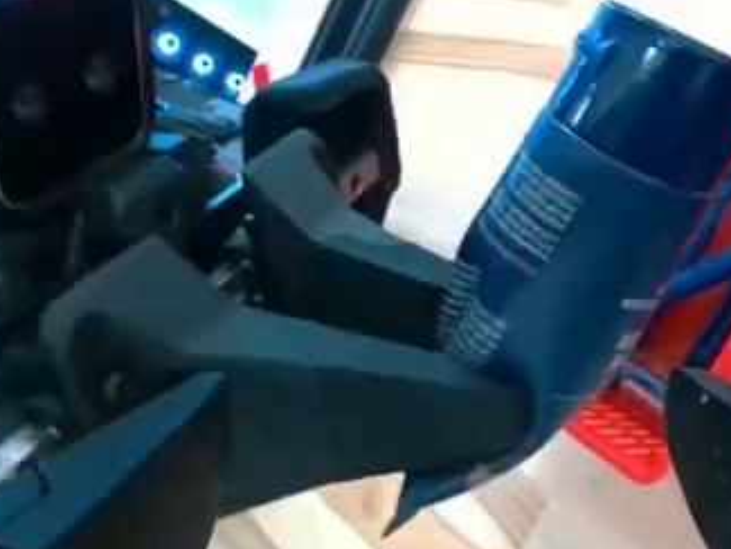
Panning which way, right or left, would be a mistake if you want the blue tube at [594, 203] centred in the shot?
A. right B. left
=> B
If the image were mistakenly rotated 180 degrees, which side of centre would the cap at [660, 100] land on, left or right?
A. left B. right
=> A
Would the blue tube appear on the left or right if this photo were shown mirrored?
A. right B. left
=> B
Suppose the photo is turned upside down. Does the cap at [660, 100] end up nearer the top than the blue tube?
A. yes B. no
=> B
